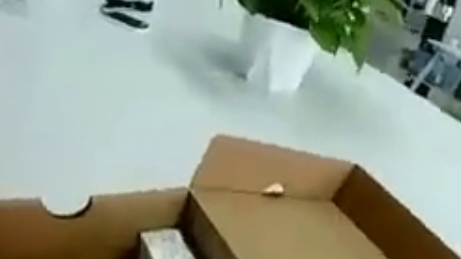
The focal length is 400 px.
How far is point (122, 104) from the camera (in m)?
0.513
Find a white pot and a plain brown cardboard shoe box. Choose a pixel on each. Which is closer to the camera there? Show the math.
White pot: pixel (278, 51), depth ≈ 68.2 cm
Plain brown cardboard shoe box: pixel (336, 229), depth ≈ 28.7 cm
Comparison: 28.7 < 68.2
Closer: plain brown cardboard shoe box
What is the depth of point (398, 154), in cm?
61.0
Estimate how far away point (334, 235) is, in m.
0.279
